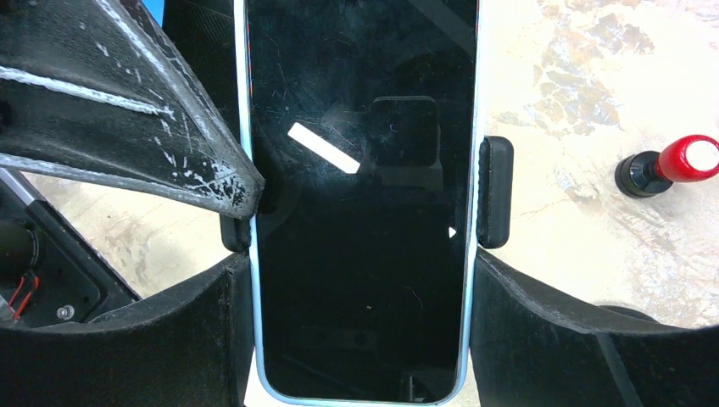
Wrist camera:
Prompt: How far would I have to move to get from pixel (691, 311) to pixel (638, 342) in a straight line? In cm, please. Spell it out.
Response: Thirty-eight centimetres

Prompt: Out of pixel (281, 152) and pixel (554, 236), which is closer in?
Response: Pixel (281, 152)

Prompt: What's farther from the viewpoint: pixel (691, 311) or pixel (486, 175)?
Response: Pixel (691, 311)

